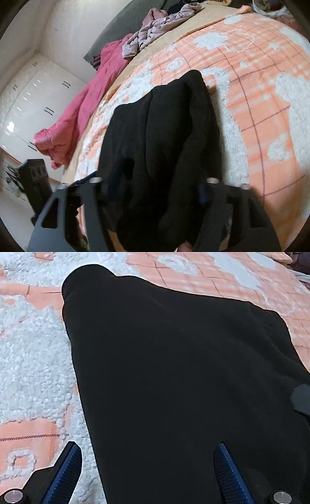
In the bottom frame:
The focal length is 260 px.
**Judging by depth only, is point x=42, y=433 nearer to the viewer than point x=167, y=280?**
Yes.

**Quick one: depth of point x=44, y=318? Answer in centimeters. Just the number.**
21.2

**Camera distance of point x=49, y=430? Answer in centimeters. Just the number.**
15.6

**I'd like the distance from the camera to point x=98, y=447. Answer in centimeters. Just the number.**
14.4

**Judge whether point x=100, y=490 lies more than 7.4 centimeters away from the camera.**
Yes.

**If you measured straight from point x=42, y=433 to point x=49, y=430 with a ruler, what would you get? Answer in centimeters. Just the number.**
0.5

